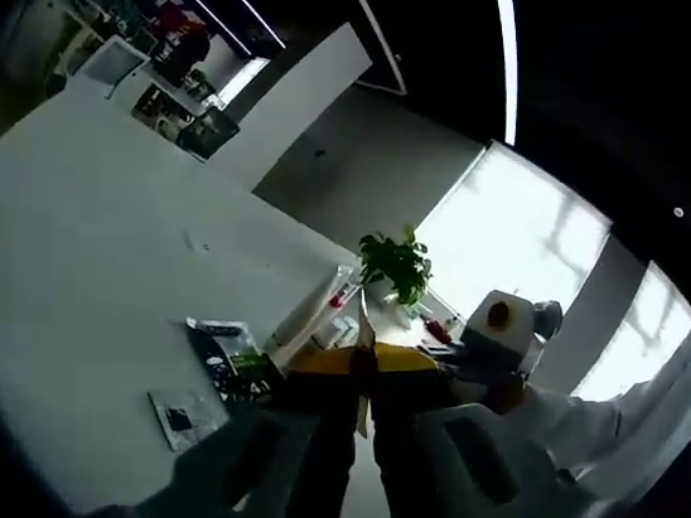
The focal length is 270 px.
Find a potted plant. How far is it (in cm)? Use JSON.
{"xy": [396, 266], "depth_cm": 112.8}
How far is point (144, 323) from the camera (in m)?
0.21
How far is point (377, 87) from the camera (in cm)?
368.6
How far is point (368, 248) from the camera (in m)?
1.19
